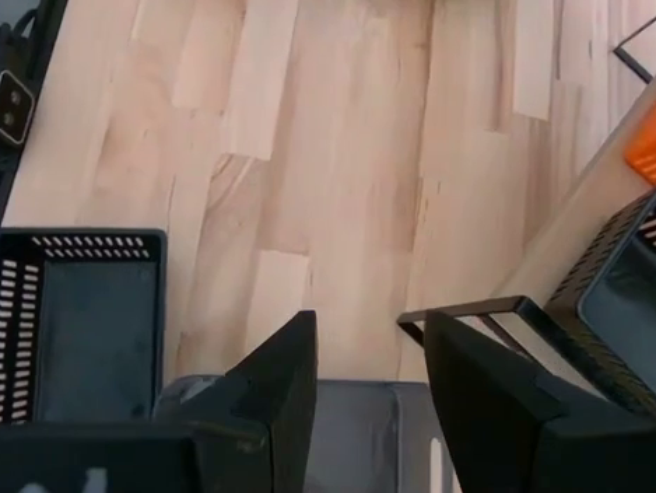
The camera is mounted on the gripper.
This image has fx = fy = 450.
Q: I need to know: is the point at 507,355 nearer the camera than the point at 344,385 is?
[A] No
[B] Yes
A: [B] Yes
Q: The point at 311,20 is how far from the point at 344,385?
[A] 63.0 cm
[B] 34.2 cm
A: [B] 34.2 cm
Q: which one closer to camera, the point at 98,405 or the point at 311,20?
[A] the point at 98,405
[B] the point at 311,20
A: [A] the point at 98,405
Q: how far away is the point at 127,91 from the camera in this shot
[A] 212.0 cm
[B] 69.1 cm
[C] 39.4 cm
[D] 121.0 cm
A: [C] 39.4 cm
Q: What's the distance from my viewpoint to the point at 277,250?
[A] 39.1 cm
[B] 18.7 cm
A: [A] 39.1 cm
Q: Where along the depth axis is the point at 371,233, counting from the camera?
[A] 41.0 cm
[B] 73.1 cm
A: [A] 41.0 cm
